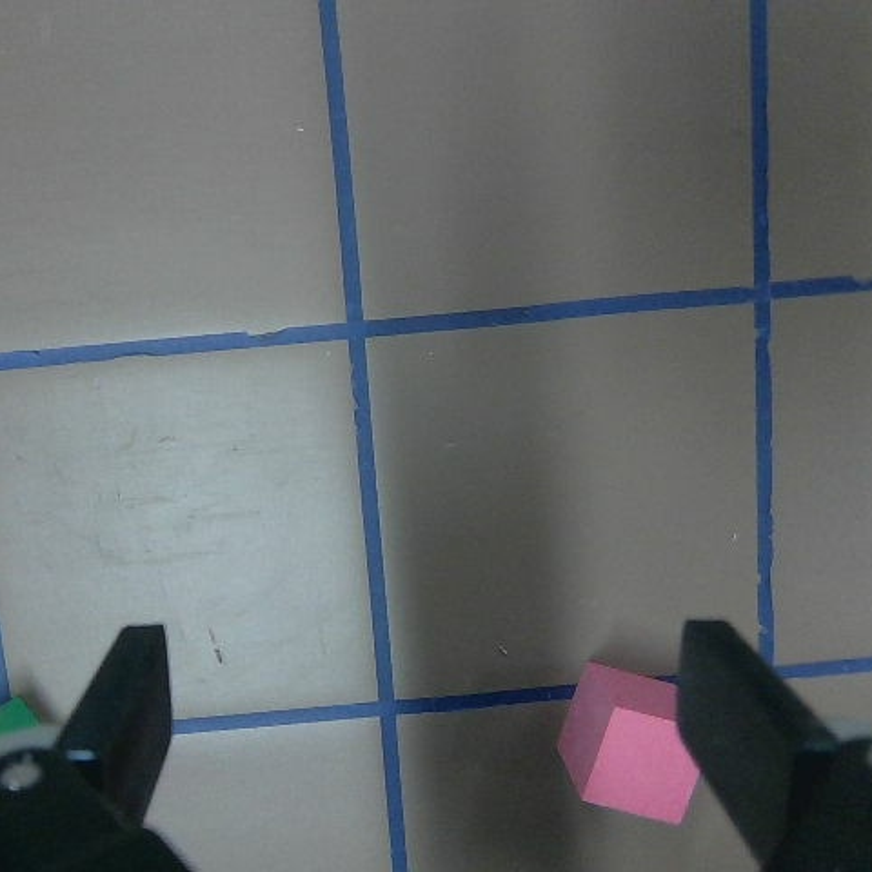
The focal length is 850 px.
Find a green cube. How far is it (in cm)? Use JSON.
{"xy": [13, 716], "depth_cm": 52.8}
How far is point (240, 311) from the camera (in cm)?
50.4
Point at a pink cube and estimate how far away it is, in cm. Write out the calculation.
Location: (627, 758)
Endpoints: (615, 807), (650, 677)
Span in pixels = √((650 − 615)² + (807 − 677)²) = 135 px
True span ≈ 8.0 cm
Depth = focal length × true span / span in pixels = 850 × 8.0 / 135 = 50.4 cm
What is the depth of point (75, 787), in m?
0.097
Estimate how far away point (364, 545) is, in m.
0.526
